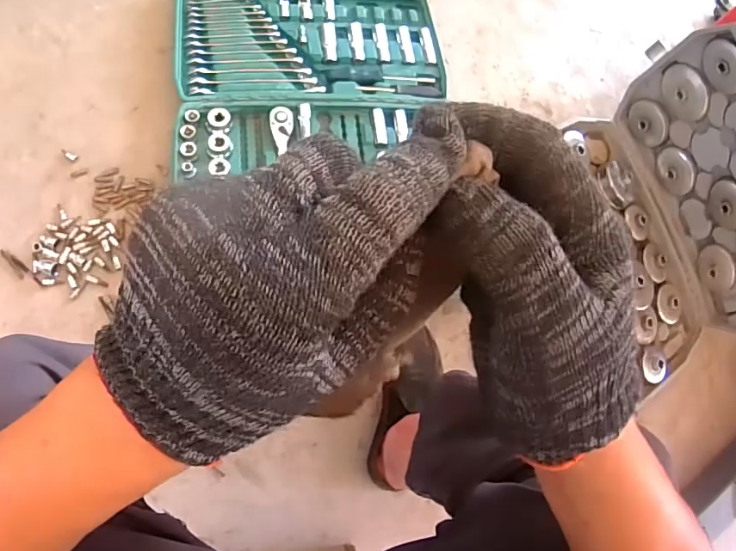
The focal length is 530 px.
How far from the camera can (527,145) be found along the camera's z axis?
18.4cm

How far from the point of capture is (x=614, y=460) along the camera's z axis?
19.3cm

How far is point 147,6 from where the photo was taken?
834mm

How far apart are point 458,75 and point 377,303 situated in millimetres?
857

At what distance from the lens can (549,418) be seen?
0.179 meters

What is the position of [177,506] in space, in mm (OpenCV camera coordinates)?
(-275, 354, 711)

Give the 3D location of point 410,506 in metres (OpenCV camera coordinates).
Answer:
(0.083, 0.360, 0.785)

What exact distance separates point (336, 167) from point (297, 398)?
0.248 ft

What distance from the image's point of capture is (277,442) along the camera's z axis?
75.3 centimetres

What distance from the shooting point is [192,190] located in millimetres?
174

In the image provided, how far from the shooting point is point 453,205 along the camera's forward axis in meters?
0.175

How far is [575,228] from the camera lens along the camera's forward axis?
0.592 ft

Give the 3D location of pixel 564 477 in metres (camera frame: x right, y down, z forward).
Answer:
(0.090, 0.083, 0.207)

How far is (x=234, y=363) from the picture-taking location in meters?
0.149
